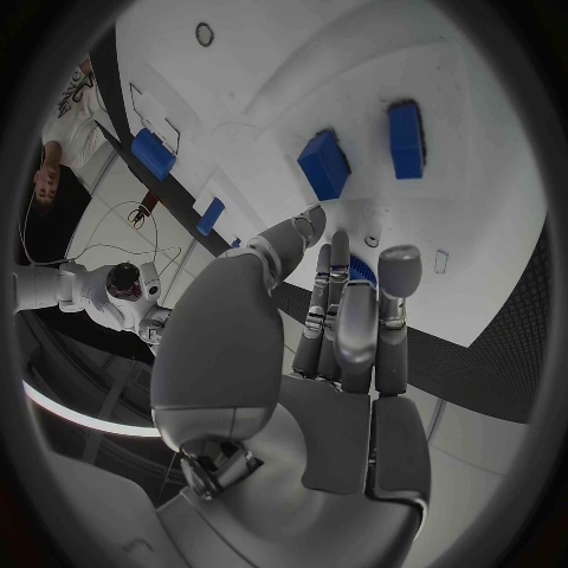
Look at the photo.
How far is the spot at pixel [172, 255] from me, looking through this camera? No need to be exact.
=> 135 centimeters
please estimate depth for the spot at pixel [411, 198]
No need to be exact.
=> 6 centimeters
What's the z-distance of the spot at pixel [342, 147] from the camera? No need to be exact.
=> 6 centimeters
Tell me the distance from the viewpoint to the spot at pixel [163, 244]. No need to be exact.
=> 126 centimeters
The spot at pixel [268, 139]: more than 6 centimeters from the lens or not?
=> Yes
Which is closest to the camera between the spot at pixel [354, 270] and the spot at pixel [331, 109]?
=> The spot at pixel [331, 109]
